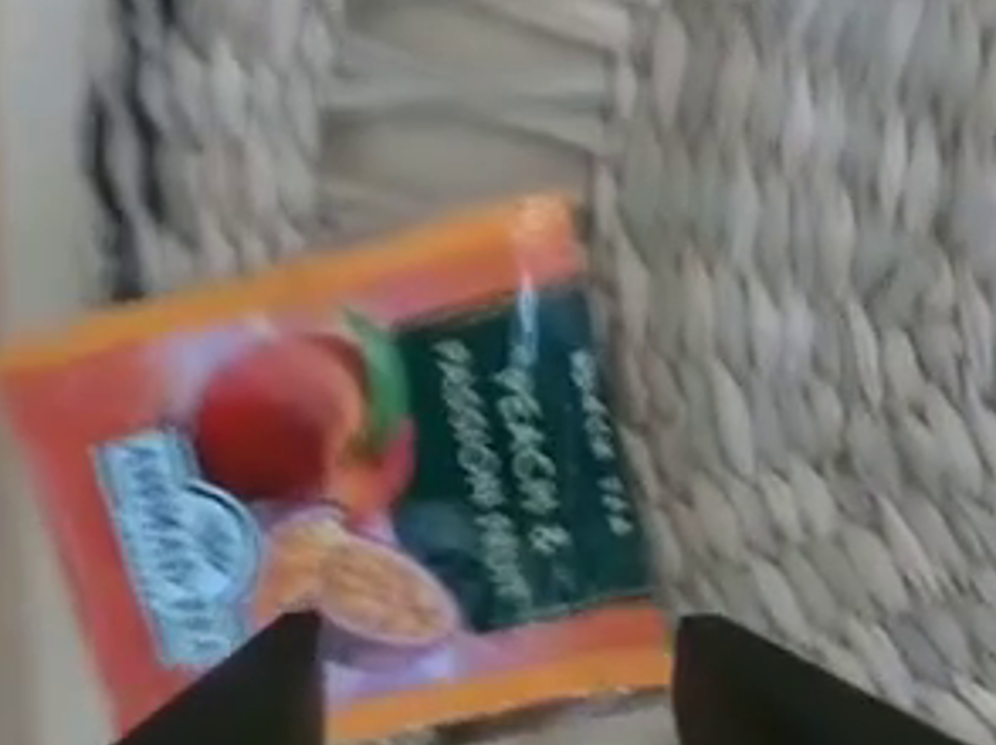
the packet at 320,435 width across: 75 mm
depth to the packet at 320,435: 140 mm
